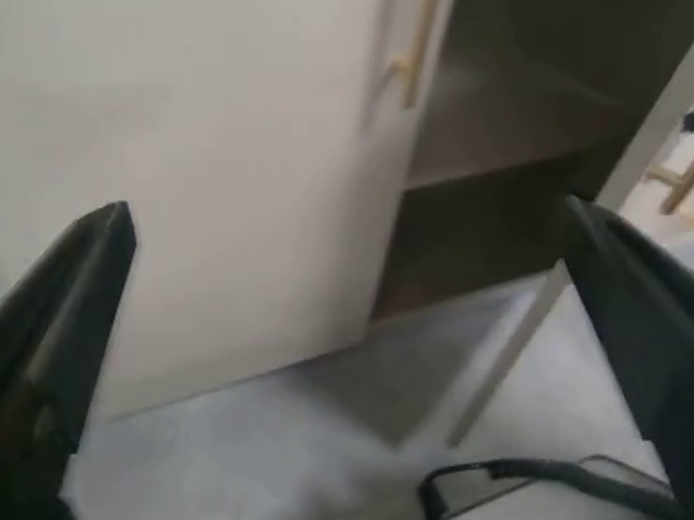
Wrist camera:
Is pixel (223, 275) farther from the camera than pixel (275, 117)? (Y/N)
Y
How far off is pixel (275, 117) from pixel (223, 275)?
The actual distance between pixel (223, 275) and pixel (275, 117) is close to 0.195 meters.
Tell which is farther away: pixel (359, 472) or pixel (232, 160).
Checking pixel (359, 472) against pixel (232, 160), the farther from the camera turns out to be pixel (359, 472).
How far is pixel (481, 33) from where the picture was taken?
The z-distance from the camera to pixel (481, 33) is 0.836 meters.
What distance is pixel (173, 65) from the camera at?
Pixel (173, 65) is at a depth of 0.370 meters.
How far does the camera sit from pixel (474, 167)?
The camera's distance to pixel (474, 167) comes out to 0.663 meters.
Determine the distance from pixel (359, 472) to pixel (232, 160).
A straight line from pixel (359, 472) to pixel (232, 160) would be 0.545 meters long.
